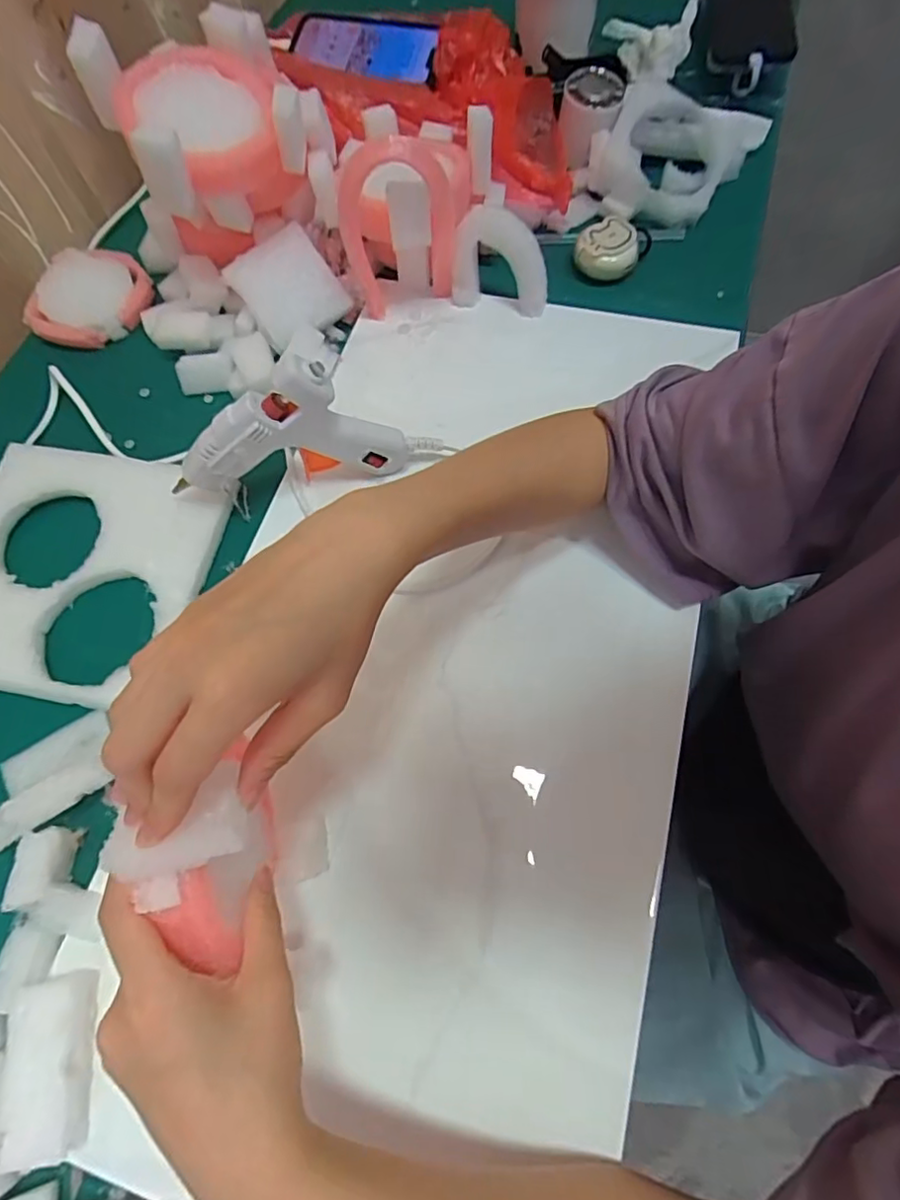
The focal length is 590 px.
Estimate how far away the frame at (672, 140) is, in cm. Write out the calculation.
Edge pixels: (588, 189), (771, 123)
Actual size: about 17.3 cm
Size in pixels = sqrt((771 - 588)^2 + (189 - 123)^2) = 195 px
Depth = focal length * actual size / size in pixels = 590 * 17.3 / 195 = 52.3 cm
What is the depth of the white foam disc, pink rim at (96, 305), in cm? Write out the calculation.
Edge pixels: (28, 299), (153, 298)
Actual size: about 10.8 cm
Size in pixels = sqrt((153 - 28)^2 + (299 - 298)^2) = 125 px
Depth = focal length * actual size / size in pixels = 590 * 10.8 / 125 = 51.0 cm
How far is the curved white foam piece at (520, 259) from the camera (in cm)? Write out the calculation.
Edge pixels: (475, 205), (475, 303)
Actual size: about 7.6 cm
Size in pixels = 303 - 205 = 98 px
Depth = focal length * actual size / size in pixels = 590 * 7.6 / 98 = 45.8 cm
